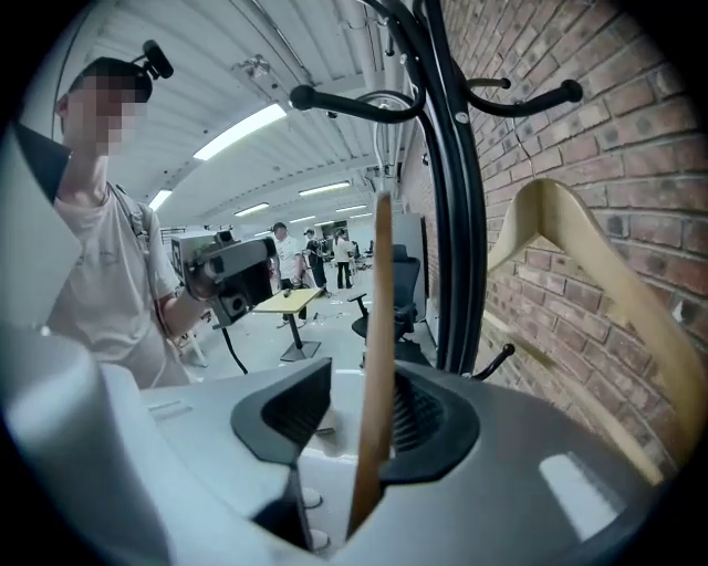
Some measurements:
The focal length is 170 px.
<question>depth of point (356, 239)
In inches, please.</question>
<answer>Approximately 169.2in.</answer>
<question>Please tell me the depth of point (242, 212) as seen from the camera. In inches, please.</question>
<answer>Its depth is about 150.7in.</answer>
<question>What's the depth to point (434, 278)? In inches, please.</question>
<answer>Maybe 70.1in.</answer>
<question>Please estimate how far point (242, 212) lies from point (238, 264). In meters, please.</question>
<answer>I'd say 5.054m.</answer>
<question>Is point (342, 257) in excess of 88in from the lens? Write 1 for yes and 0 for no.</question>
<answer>1</answer>
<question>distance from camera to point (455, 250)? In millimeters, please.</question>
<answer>Approximately 137mm.</answer>
